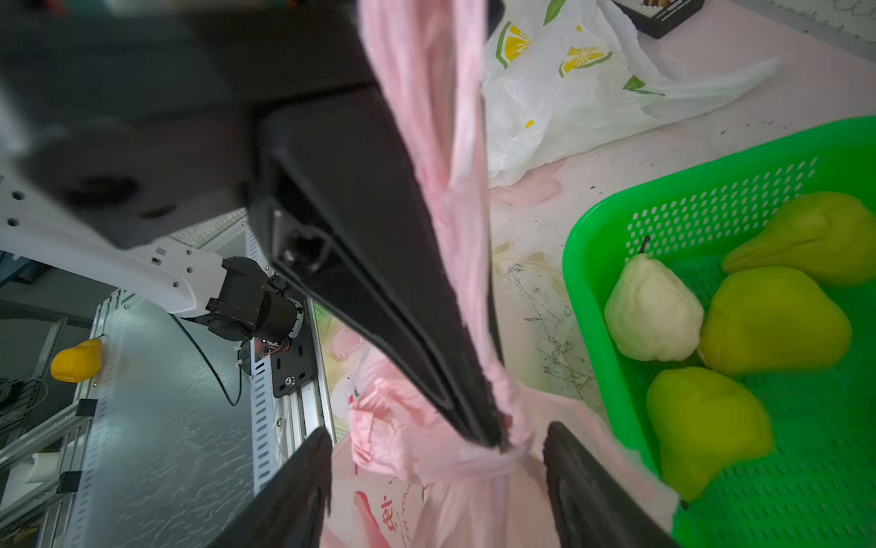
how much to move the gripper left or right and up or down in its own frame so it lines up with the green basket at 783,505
right by 255 millimetres, then down by 158 millimetres
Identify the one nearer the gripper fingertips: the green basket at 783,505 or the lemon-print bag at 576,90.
the green basket
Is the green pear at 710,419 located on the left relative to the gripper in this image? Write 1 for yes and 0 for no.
0
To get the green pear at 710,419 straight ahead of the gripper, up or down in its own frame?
down
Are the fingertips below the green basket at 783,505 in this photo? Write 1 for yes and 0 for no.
0
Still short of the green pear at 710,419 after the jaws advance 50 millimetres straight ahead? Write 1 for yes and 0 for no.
1
